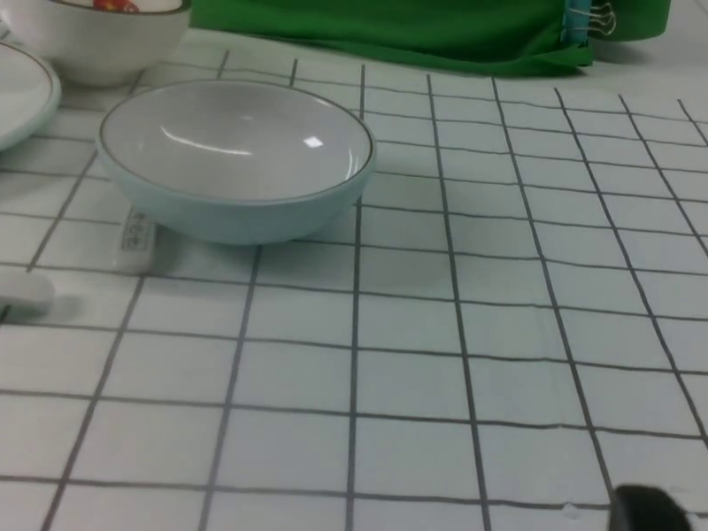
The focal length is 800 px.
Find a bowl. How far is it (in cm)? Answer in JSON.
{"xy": [234, 160], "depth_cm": 44.3}
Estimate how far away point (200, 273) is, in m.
0.362
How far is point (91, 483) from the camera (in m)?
0.268
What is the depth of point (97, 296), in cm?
34.1
